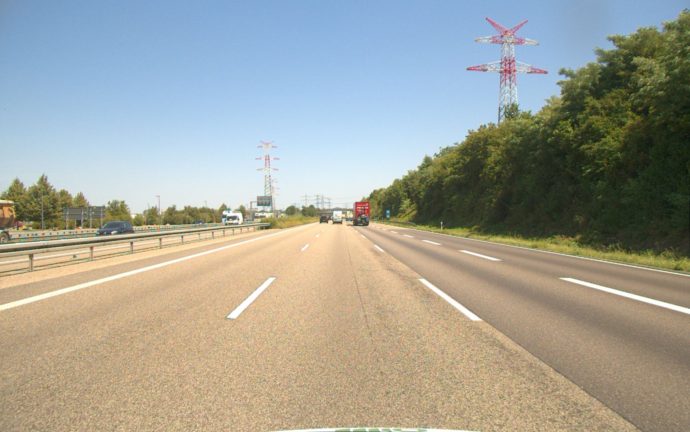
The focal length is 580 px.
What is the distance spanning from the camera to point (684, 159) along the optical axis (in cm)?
2577

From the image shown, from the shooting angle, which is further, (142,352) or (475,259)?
(475,259)

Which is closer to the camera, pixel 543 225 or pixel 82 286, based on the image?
pixel 82 286

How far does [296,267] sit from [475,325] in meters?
10.1

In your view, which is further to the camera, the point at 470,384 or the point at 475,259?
the point at 475,259

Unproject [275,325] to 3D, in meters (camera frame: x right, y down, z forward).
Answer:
(-1.09, 1.56, 8.45)

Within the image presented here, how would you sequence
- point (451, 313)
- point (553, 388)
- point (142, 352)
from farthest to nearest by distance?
point (451, 313)
point (142, 352)
point (553, 388)

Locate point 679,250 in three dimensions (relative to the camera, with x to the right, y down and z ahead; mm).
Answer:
(12089, 1323, 21354)

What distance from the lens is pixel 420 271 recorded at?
669 inches

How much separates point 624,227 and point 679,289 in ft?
57.9

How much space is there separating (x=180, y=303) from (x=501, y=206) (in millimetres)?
42487

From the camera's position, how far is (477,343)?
7.38 meters

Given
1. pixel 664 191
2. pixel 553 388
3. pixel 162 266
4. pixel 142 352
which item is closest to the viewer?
pixel 553 388

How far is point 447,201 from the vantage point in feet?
248

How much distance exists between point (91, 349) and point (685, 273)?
15.5 m

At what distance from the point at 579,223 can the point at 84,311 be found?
31245 mm

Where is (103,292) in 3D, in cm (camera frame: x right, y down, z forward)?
(-507, 156, 1191)

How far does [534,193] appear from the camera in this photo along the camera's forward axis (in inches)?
1731

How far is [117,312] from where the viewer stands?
9384 millimetres

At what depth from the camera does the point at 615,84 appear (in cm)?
3754

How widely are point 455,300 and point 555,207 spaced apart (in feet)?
99.0

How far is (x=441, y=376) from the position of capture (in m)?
5.79

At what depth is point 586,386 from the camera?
542cm
